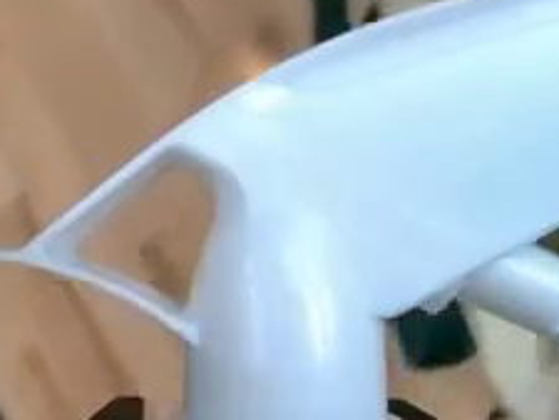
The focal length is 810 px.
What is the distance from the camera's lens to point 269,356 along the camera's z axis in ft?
0.257

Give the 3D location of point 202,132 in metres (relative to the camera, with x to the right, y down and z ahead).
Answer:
(-0.008, -0.007, 0.080)

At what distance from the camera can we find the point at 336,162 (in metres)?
0.081

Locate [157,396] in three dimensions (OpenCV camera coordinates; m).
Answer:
(-0.064, 0.097, 0.410)

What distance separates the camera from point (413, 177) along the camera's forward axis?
83 mm

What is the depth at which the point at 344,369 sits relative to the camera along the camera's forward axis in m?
0.080

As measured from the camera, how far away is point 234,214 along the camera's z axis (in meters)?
0.079

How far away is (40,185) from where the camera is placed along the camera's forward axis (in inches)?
16.32

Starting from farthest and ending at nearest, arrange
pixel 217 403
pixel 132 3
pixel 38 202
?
pixel 38 202 → pixel 132 3 → pixel 217 403

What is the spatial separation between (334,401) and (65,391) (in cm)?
38.0

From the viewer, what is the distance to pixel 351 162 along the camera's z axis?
0.082m

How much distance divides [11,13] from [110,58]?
0.204 ft

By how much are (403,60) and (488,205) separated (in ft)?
0.056

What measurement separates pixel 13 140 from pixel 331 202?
0.367 metres

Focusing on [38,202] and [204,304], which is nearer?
[204,304]

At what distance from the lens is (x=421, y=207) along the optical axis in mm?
83

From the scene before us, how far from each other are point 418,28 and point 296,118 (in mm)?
17

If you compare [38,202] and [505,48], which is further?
[38,202]

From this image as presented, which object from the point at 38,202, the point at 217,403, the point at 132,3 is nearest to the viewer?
the point at 217,403

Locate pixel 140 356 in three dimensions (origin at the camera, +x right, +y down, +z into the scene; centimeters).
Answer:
(-7.3, 7.6, 40.9)

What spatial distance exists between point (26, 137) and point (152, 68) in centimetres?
8.3

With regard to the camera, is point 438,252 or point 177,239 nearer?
point 438,252

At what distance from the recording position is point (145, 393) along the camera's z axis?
0.412m
